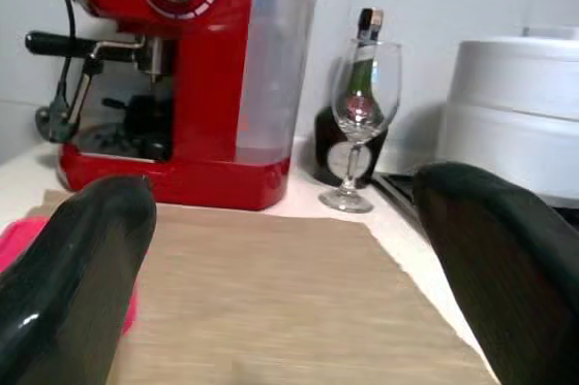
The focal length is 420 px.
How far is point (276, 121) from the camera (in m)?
0.464
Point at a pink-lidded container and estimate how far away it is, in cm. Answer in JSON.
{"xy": [24, 231], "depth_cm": 21.1}
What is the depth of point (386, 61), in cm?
50.1
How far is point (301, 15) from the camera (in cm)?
44.6
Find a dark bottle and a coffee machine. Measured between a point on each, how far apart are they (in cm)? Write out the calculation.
Dark bottle: at (332, 145), depth ≈ 56.6 cm
Coffee machine: at (184, 100), depth ≈ 43.5 cm
Gap in the image plane ≈ 18.3 cm
Depth gap = 56.6 - 43.5 = 13.1 cm
Straight-line distance = √(gap in the image plane² + depth gap²) = √(18.3² + 13.1²) = 22.5 cm
